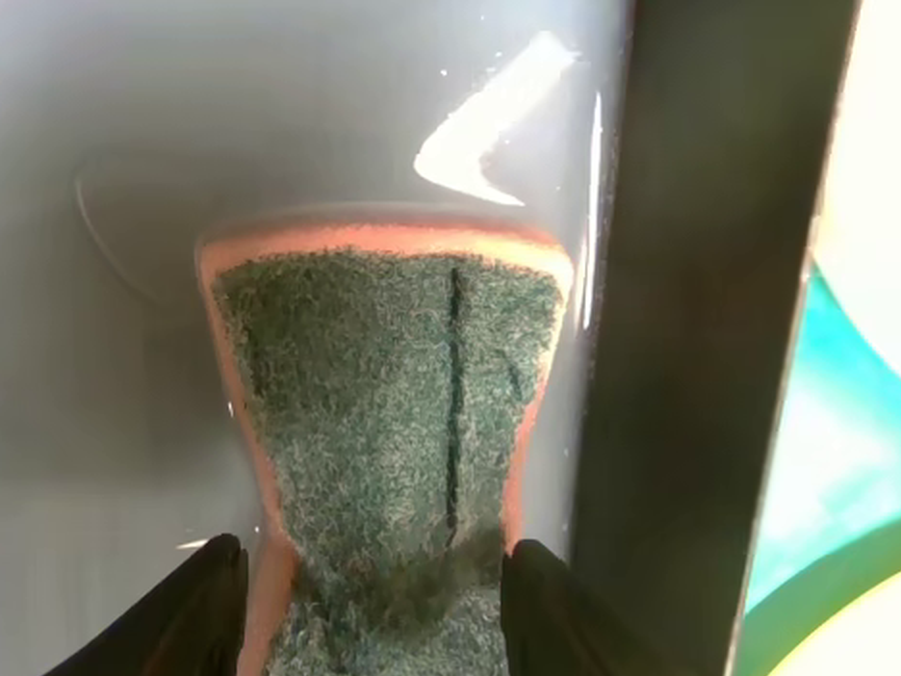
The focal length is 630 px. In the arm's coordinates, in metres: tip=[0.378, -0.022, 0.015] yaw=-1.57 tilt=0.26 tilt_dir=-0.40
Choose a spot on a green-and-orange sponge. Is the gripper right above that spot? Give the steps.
Green-and-orange sponge: pixel (386, 405)
Going straight down, the gripper lands at: (371, 569)
Error right in the image ≈ 0.001 m
Error up in the image ≈ 0.029 m
Image right, in the arm's axes = (cos(yaw), sin(yaw)) = (cos(-1.57), sin(-1.57)) = (0.001, -1.000)
Image up, in the arm's axes = (-sin(yaw), cos(yaw)) = (1.000, 0.001)
Move = error right × image right + error up × image up = 0.001 × (0.001, -1.000) + 0.029 × (1.000, 0.001) = (0.029, -0.001) m
New position = tip + move = (0.378, -0.022) + (0.029, -0.001) = (0.407, -0.023) m
Length of the move = √(0.029² + (-0.001)²) = 0.029 m
Lined up (within 0.02 m)? 0.029 ≥ 0.02, so no
